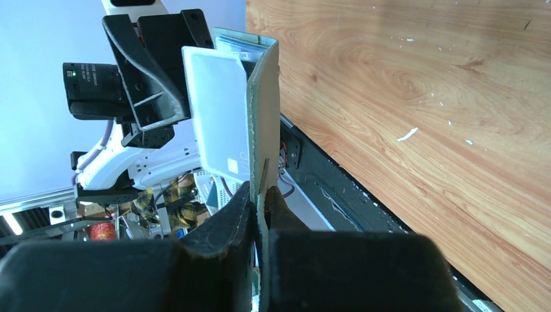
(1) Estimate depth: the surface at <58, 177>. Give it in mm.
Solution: Roughly 791 mm.
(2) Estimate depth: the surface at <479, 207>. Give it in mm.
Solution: Roughly 271 mm.
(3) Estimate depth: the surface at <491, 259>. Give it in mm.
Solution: Roughly 270 mm.
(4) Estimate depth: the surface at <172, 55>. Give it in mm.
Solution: Roughly 254 mm.
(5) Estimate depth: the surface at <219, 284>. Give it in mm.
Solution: Roughly 53 mm.
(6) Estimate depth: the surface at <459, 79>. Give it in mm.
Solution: Roughly 265 mm.
